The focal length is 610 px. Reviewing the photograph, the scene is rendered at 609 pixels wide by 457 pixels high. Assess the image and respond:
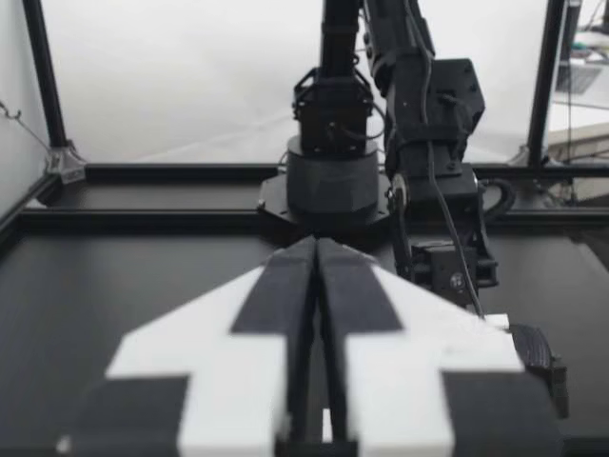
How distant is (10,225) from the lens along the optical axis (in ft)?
2.497

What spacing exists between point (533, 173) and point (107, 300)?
62.9 centimetres

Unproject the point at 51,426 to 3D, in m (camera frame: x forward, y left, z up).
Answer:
(0.472, 0.211, -0.156)

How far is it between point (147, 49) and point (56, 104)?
0.156m

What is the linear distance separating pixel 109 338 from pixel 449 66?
0.389 m

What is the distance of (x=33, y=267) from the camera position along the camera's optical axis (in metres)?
0.687

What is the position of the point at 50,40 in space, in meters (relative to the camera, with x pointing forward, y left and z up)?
(0.871, 0.392, 0.266)

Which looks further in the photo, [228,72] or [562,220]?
[228,72]

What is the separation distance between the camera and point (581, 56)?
1.558 metres

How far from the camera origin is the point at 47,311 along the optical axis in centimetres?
61.0

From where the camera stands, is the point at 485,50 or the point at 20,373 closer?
the point at 20,373

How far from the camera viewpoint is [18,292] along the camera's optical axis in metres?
0.641

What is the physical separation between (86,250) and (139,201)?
0.145 meters

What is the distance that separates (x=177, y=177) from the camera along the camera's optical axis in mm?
918

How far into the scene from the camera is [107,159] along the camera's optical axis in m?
0.973

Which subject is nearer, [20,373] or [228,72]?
[20,373]

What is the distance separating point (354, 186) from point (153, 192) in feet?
1.026

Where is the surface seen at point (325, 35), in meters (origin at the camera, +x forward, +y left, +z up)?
(0.626, -0.003, 0.196)

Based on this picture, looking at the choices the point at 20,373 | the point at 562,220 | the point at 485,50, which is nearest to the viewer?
the point at 20,373

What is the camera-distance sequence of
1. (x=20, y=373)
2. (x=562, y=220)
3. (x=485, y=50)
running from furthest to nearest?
(x=485, y=50)
(x=562, y=220)
(x=20, y=373)

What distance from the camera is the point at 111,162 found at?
971 mm

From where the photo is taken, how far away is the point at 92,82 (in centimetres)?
91.7

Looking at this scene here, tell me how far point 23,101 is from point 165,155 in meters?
0.237
